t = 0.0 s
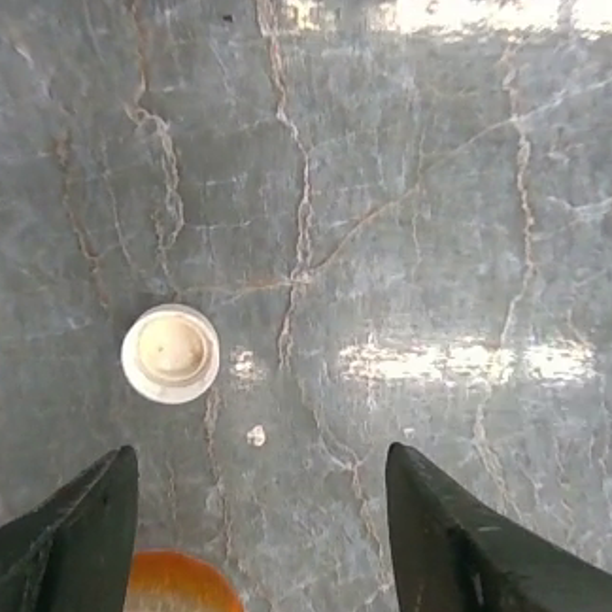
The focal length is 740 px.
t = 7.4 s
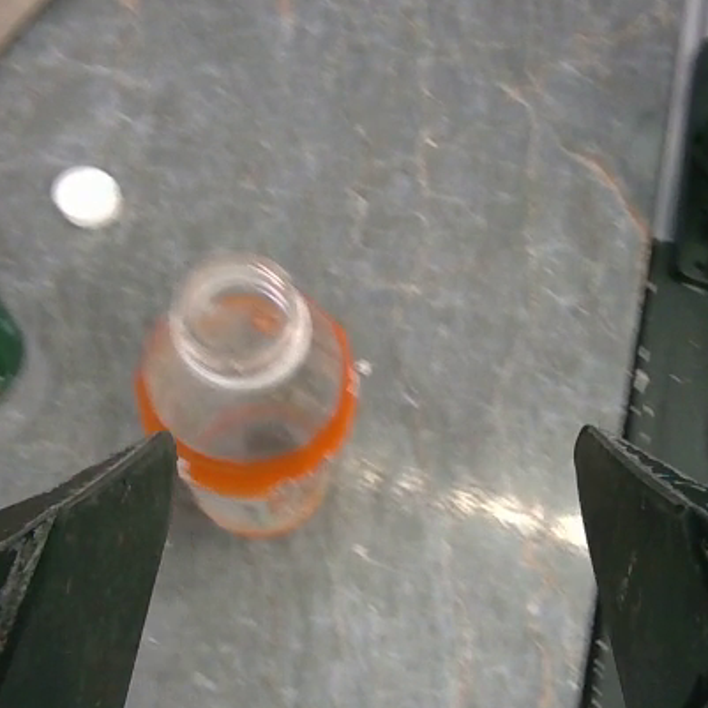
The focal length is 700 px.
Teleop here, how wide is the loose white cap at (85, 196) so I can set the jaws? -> 3.7 centimeters
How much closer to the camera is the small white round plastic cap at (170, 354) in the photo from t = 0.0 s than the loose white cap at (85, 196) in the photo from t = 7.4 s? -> 14.2 centimeters
